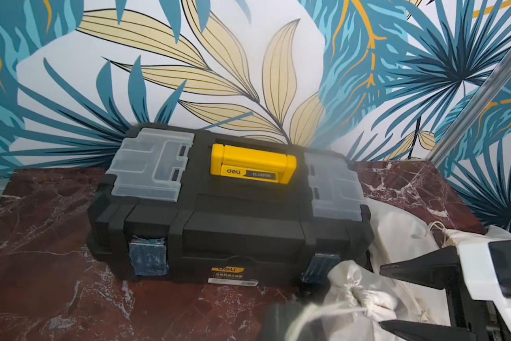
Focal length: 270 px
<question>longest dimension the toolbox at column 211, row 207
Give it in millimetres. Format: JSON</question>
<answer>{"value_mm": 388}</answer>
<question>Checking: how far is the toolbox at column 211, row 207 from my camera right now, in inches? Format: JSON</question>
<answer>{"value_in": 14.3}</answer>
